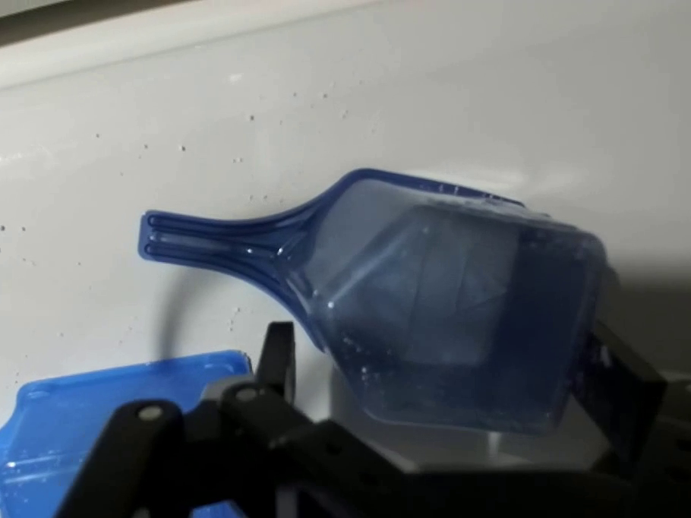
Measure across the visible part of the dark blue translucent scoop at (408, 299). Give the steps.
True size ≈ 13.6 cm
Edges: (140, 230), (583, 345)
Size in the image = √((583 − 140)² + (345 − 230)²) = 458 px
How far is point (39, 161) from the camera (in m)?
0.174
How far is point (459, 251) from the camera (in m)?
0.124
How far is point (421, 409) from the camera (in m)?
0.133
